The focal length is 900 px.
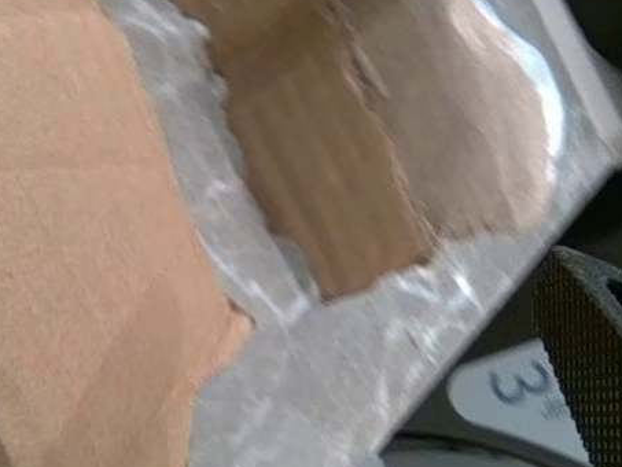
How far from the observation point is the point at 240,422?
152mm

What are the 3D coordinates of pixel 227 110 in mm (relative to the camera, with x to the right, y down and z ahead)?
(-18, -26, 190)

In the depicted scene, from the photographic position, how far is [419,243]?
19.0 centimetres

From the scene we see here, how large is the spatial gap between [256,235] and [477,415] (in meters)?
0.486

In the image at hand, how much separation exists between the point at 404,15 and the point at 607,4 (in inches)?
20.85

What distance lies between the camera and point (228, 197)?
0.180 metres

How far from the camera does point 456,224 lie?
7.52 inches

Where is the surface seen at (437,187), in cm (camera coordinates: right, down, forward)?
(2.4, -0.9, 18.8)

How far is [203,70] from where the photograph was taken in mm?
189

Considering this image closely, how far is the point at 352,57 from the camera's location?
0.597ft

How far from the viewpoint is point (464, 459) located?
65.2 centimetres

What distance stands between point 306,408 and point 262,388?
0.047ft

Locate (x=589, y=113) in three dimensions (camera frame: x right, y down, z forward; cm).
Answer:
(15.9, -6.9, 56.7)

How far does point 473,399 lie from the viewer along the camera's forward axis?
633mm

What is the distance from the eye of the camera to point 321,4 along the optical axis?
18.2 cm
